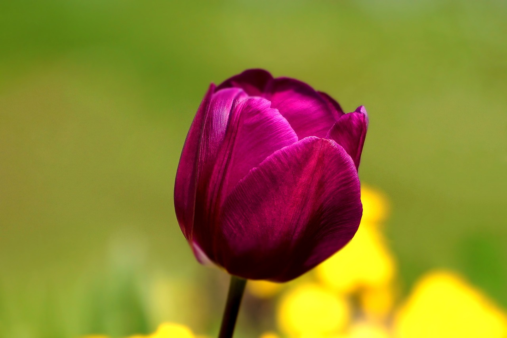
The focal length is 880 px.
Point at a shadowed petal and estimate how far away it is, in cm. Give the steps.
Pixel: (290, 212)
Opposite edges: (226, 269), (349, 158)
Size in the image = sqrt((349 - 226)^2 + (269 - 158)^2) = 166 px
Real size: about 4.8 cm
Distance = focal length * real size / size in the image = 880 * 4.8 / 166 = 25.4 cm
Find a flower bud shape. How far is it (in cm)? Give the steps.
Pixel: (270, 177)
Opposite edges: (249, 277), (290, 78)
Size in the image = sqrt((290 - 249)^2 + (277 - 78)^2) = 203 px
Real size: about 5.9 cm
Distance = focal length * real size / size in the image = 880 * 5.9 / 203 = 25.6 cm
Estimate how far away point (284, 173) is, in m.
0.249
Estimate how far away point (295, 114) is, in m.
0.274
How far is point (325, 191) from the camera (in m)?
0.252
